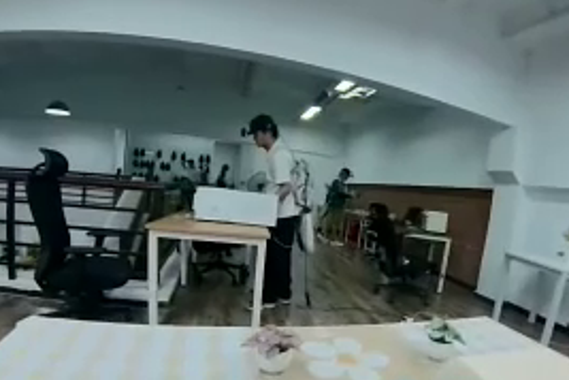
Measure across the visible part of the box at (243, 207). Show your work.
Physical size ≈ 62.0 cm
Edges: (194, 203), (276, 210)
Size in the image = sqrt((276 - 194)^2 + (210 - 203)^2) = 82 px
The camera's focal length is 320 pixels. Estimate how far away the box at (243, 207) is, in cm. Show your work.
Distance from the camera = focal length * physical size / size in the image = 320 * 62.0 / 82 = 242.0 cm
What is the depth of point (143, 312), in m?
2.177
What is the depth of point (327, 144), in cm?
605.4
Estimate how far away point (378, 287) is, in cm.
370.3
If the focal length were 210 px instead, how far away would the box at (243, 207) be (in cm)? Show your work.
Distance from the camera = focal length * physical size / size in the image = 210 * 62.0 / 82 = 158.8 cm
